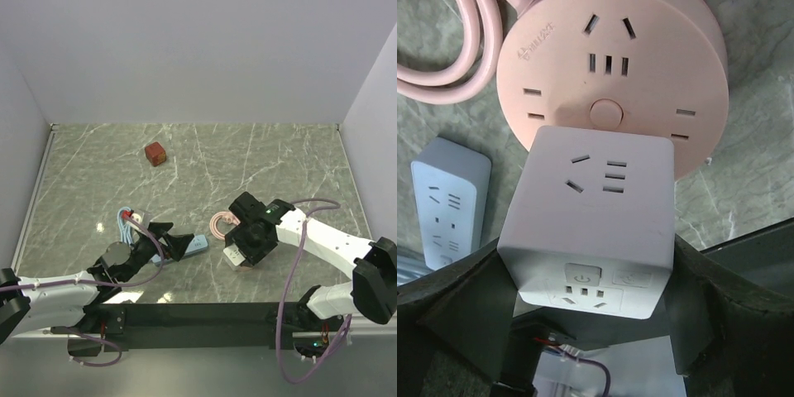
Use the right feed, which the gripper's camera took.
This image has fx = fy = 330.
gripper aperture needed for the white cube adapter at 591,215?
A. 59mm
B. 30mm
A. 59mm

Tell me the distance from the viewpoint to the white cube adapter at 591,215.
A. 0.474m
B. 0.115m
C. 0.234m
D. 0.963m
B. 0.115m

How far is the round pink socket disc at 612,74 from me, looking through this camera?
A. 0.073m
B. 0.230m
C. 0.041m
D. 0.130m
D. 0.130m

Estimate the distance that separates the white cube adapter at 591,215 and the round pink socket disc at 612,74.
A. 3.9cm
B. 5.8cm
B. 5.8cm

